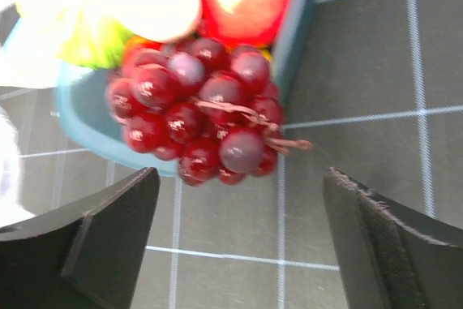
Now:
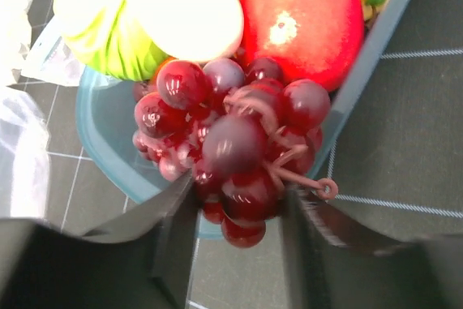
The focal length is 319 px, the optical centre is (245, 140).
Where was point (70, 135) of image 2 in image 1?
[50, 134]
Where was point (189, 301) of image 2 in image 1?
[178, 250]
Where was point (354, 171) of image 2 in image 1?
[301, 102]
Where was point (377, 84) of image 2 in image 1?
[310, 27]
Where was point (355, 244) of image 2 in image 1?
on the gripper
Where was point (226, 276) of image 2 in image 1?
[207, 218]
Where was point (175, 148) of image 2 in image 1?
moved
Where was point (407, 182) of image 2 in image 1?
[344, 100]
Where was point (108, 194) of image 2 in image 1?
[93, 177]
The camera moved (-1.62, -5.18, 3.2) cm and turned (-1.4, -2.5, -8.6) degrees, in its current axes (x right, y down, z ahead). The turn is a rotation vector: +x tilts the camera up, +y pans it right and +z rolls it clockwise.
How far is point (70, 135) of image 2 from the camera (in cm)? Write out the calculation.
Same point in image 1: (50, 134)
Lens distortion: small
With the camera's turn undone = (50, 134) rotated by (1.4, 2.5, 8.6) degrees = (72, 99)
Disparity in y = 99 − 135 = -36 px
Pixels from centre = 99 − 140 = -41 px
Depth = (focal length × move down − pixels from centre × move ahead) ÷ disparity = (319 × (-5.18) − (-41) × 3.2) ÷ (-36) = (-1652.42 − (-131.2)) ÷ (-36) = -1521.22 ÷ (-36) = 42.3 cm
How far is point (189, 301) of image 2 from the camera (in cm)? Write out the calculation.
Same point in image 1: (178, 250)
Lens distortion: small
With the camera's turn undone = (178, 250) rotated by (1.4, 2.5, 8.6) degrees = (178, 230)
Disparity in y = 230 − 301 = -71 px
Pixels from centre = 230 − 140 = 90 px
Depth = (focal length × move down − pixels from centre × move ahead) ÷ disparity = (319 × (-5.18) − 90 × 3.2) ÷ (-71) = (-1652.42 − 288) ÷ (-71) = -1940.42 ÷ (-71) = 27.3 cm
